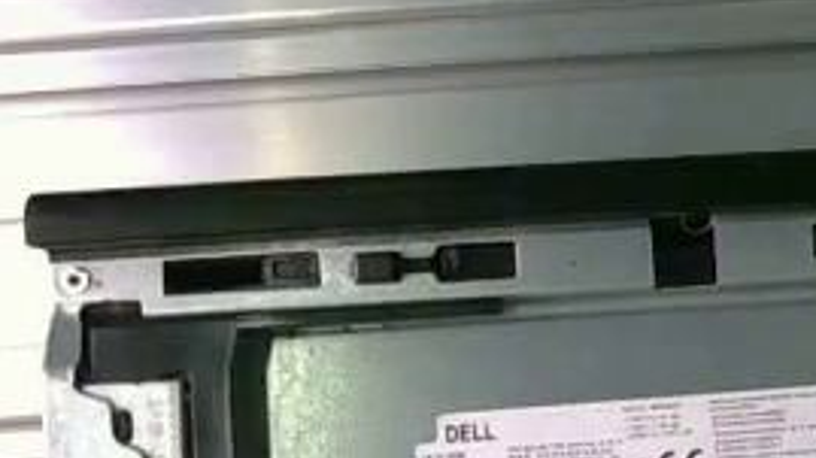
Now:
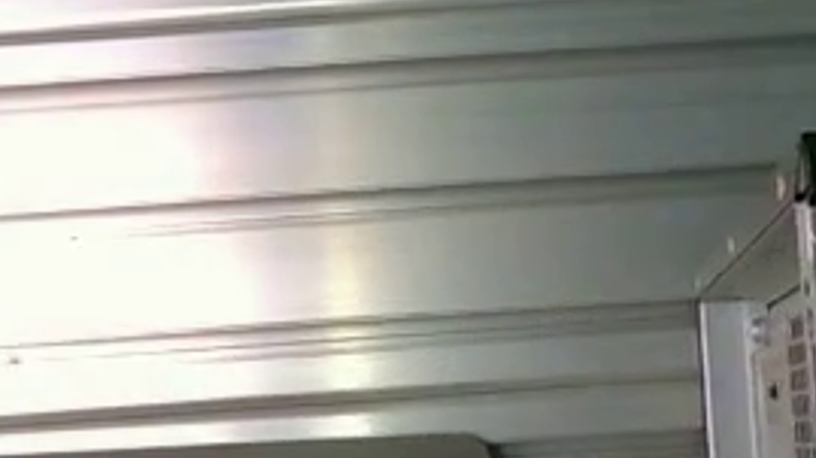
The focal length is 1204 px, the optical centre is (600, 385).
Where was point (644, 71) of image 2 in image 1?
[232, 104]
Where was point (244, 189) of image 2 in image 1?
out of view
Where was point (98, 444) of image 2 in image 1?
out of view
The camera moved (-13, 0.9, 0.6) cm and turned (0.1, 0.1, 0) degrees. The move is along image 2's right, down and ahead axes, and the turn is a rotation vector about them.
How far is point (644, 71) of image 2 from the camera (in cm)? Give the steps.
In image 1: (232, 104)
Lens distortion: small
Without the rotation = (232, 104) rotated by (-0.1, -0.1, 0) degrees = (230, 106)
Parallax in x = 230 − 644 = -414 px
Pixels from centre = 230 − 600 = -370 px
Depth = (focal length × move right − pixels from centre × move ahead) / parallax = (1204 × (-13) − (-370) × 0.6) / (-414) = (-15652 − (-222)) / (-414) = -15430 / (-414) = 37.3 cm
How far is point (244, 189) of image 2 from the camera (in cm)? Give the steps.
In image 1: out of view, so can't triangulate
Depth by eye ≈ 36.6 cm
